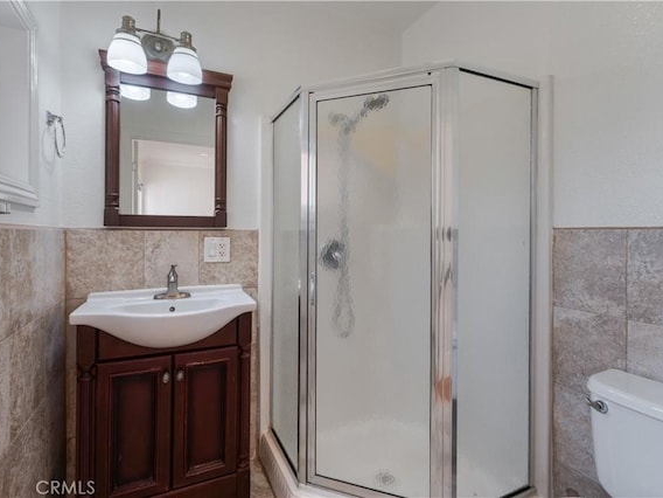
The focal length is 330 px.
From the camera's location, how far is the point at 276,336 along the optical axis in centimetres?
173

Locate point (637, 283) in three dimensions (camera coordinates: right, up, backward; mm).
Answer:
(979, -111, -1098)

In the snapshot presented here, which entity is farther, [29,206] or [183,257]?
[183,257]

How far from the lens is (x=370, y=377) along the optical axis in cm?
154

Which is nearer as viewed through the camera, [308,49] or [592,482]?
[592,482]

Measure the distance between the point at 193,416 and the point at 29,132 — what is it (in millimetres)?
1153

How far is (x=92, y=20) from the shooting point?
4.69 ft

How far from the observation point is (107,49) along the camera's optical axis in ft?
4.71

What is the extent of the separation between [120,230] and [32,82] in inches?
24.6

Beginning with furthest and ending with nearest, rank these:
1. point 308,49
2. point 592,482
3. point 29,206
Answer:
point 308,49
point 592,482
point 29,206

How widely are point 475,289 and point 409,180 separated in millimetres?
502

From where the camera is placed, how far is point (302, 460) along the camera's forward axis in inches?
54.2

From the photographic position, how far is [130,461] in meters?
1.19

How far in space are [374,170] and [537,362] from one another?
40.8 inches

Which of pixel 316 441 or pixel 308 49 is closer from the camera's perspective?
pixel 316 441

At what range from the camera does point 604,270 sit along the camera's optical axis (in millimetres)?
1177

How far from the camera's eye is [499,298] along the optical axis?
1.36m

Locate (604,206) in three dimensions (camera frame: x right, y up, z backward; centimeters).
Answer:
(94, 15, -118)

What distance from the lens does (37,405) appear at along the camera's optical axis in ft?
3.65

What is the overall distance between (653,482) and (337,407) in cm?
102

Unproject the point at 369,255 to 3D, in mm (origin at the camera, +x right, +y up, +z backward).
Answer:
(167, -29, -1485)

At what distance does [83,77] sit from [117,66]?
190 mm

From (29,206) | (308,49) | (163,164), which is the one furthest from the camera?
(308,49)
